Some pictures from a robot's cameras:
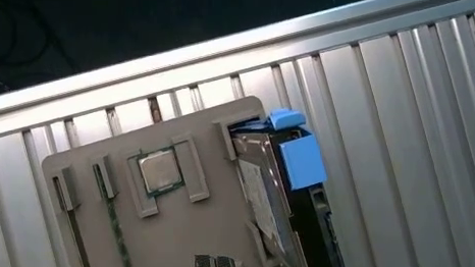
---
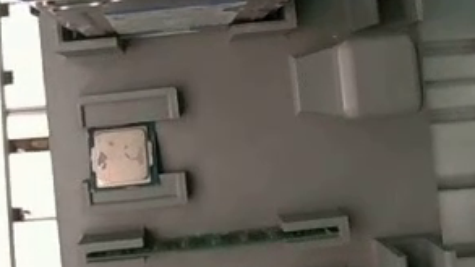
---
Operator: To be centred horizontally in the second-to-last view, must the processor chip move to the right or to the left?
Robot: right
